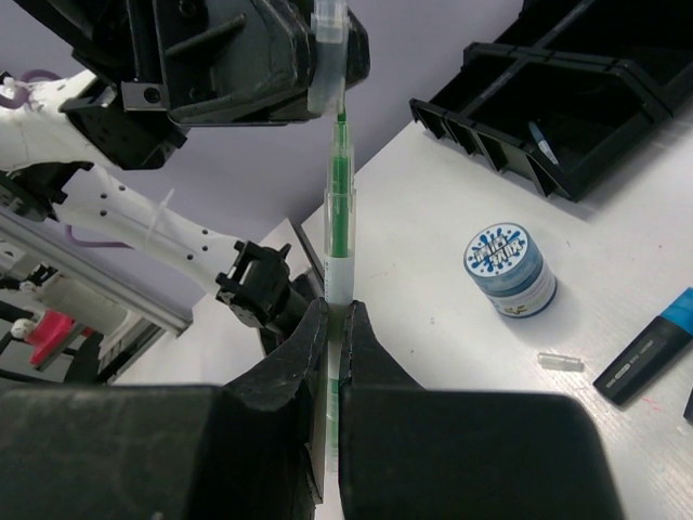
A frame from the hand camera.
Question: Which of the two, point (141,205) or point (26,301), is further from the camera? Reply in plain English.
Answer: Farther: point (26,301)

Question: Give me the depth of point (303,223). Reply in plain English.
Answer: 79.6cm.

Question: From point (303,223), how far is point (234,304)? Reply in plain English.
Answer: Close to 32.1cm.

Question: how far away is point (204,275) from the camera in this shot
Reply in plain English.
Answer: Its depth is about 48.9cm.

Question: How far from the camera would you say point (36,145) is? Reply in plain English.
Answer: The camera is 35.2cm from point (36,145).

